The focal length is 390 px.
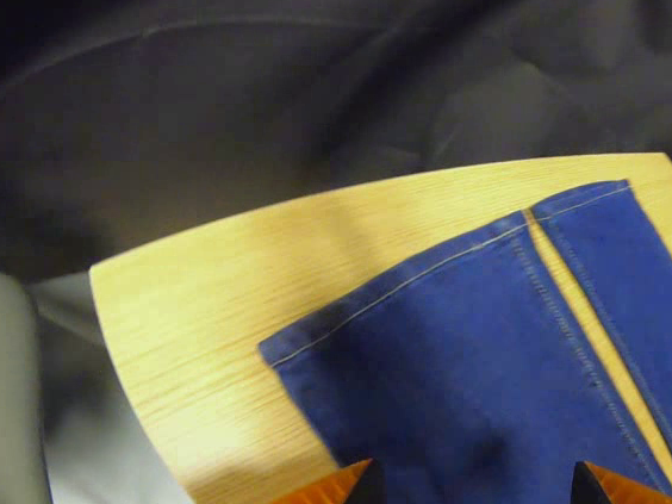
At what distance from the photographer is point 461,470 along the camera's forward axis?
0.17m

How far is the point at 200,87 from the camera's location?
0.49m

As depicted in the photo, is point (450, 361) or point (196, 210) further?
point (196, 210)

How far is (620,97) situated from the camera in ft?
1.74

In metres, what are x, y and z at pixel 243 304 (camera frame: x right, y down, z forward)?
(-0.049, 0.028, 0.193)

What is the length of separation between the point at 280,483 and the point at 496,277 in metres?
0.20

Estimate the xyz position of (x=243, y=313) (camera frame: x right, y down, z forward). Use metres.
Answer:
(-0.049, 0.033, 0.190)

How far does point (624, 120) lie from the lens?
552 mm

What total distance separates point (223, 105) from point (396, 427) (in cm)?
57.6

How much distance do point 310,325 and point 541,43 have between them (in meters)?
0.72

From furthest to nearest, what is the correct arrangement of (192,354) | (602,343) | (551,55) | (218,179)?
(218,179) > (551,55) > (602,343) > (192,354)

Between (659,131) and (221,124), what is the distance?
801mm

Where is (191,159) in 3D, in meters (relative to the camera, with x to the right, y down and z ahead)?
(-0.275, -0.192, 0.644)

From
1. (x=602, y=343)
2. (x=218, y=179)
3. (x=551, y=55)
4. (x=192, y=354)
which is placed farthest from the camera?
(x=218, y=179)

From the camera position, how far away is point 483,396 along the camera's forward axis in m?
0.19

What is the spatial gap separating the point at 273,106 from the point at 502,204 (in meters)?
0.48

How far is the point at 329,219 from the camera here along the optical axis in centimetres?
23.3

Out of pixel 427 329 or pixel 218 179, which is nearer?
pixel 427 329

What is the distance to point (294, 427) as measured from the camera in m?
0.17

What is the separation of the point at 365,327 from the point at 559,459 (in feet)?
0.52

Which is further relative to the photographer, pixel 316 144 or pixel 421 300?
pixel 316 144

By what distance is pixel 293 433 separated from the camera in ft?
0.54

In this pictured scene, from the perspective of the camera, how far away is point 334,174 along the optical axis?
97.7cm
